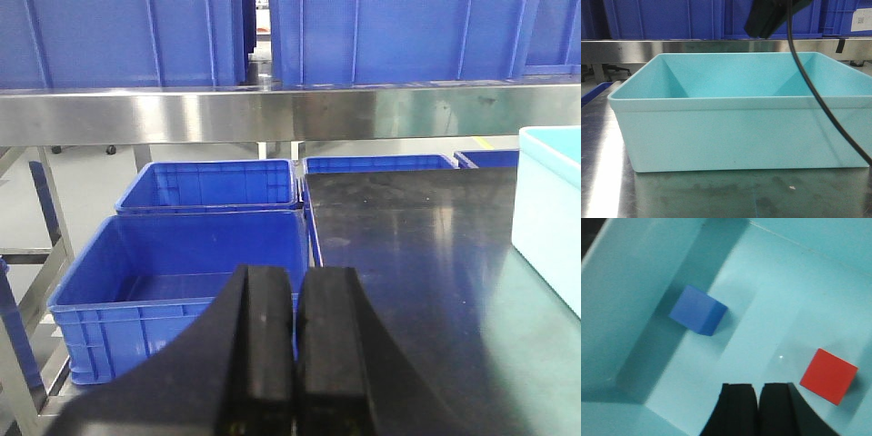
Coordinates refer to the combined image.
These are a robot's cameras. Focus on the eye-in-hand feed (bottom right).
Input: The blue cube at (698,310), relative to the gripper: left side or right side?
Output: left
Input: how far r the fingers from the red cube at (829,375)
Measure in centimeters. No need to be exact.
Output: 12
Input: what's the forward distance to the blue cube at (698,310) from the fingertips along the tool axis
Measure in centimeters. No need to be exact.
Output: 16
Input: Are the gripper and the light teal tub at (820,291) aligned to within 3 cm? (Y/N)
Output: N
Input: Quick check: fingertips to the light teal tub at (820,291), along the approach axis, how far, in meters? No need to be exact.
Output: 0.18
